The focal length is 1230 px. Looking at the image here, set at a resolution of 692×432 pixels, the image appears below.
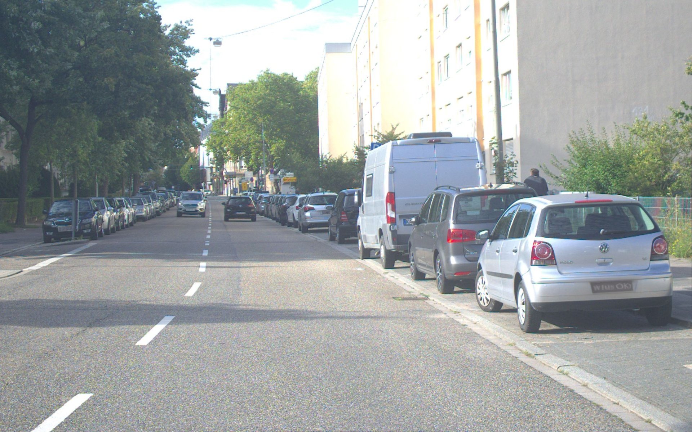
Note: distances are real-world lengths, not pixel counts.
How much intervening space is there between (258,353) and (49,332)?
273 centimetres

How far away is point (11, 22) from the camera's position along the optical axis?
30.1 metres

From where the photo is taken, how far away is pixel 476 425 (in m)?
8.25

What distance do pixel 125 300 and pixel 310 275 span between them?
20.3 ft

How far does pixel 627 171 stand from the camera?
114 feet

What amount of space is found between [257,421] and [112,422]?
966mm

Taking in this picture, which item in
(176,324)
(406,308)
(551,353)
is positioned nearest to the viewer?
(551,353)

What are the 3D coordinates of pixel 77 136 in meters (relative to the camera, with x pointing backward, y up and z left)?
(-70.89, 4.30, 15.28)

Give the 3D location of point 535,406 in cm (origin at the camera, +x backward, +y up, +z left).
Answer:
(-884, -139, -137)

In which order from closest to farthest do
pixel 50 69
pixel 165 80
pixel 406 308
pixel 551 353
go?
pixel 551 353
pixel 406 308
pixel 50 69
pixel 165 80

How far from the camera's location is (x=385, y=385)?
32.4 ft

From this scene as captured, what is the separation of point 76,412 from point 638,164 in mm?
28291

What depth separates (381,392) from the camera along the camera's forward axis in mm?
9634

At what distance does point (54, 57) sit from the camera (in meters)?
31.1

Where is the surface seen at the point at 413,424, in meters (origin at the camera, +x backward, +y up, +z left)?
(-8.25, -1.42, -0.47)

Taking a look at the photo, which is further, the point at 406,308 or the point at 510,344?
the point at 406,308

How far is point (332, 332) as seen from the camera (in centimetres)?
1361

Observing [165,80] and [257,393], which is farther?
[165,80]

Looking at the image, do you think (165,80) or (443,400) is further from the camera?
(165,80)

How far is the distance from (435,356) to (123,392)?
343cm

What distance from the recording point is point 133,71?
52919 millimetres

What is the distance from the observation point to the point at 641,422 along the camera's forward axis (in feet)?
27.2

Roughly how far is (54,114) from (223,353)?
4907cm
